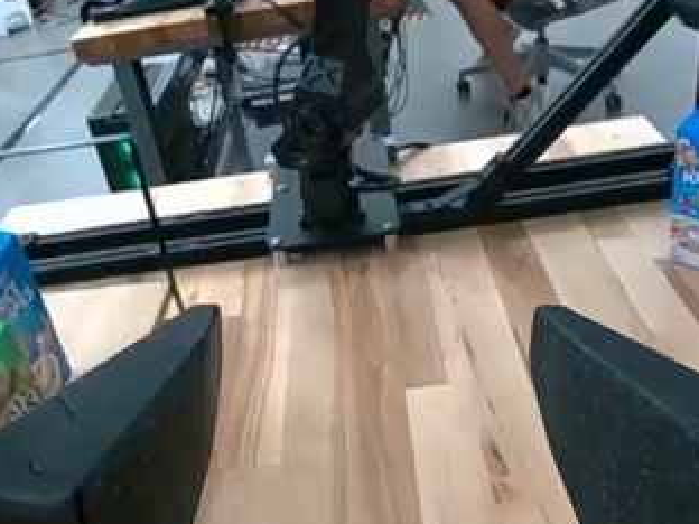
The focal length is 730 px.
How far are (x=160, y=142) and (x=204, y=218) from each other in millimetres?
1105

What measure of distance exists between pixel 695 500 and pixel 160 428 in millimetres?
53

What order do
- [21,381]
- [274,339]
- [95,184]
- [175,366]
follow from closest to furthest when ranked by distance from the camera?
[175,366]
[21,381]
[274,339]
[95,184]

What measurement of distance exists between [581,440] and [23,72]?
4.743 m

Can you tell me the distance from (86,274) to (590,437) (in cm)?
68.8

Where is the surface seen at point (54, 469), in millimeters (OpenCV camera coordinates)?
(-24, 17, 59)

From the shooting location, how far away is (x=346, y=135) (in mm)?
645

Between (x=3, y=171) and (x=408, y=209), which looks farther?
(x=3, y=171)

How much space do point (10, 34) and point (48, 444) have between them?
578.1 centimetres

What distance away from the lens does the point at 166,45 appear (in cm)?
159.0

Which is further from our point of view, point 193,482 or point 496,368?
point 496,368

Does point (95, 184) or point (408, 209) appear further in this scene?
point (95, 184)

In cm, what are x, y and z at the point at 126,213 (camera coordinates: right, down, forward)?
(-24.5, -5.3, 78.7)

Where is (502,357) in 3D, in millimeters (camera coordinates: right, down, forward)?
(114, 70, 551)

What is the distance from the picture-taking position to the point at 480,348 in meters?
0.564

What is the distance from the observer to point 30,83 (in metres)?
4.034

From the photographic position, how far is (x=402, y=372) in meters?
0.553

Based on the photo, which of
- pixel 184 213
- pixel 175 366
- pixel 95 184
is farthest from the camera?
pixel 95 184

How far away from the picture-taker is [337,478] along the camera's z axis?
483mm

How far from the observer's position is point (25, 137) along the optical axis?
3.339 m

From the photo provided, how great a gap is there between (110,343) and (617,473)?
23.28 inches

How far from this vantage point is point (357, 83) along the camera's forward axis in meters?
0.621

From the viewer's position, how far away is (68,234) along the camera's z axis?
76.7 centimetres
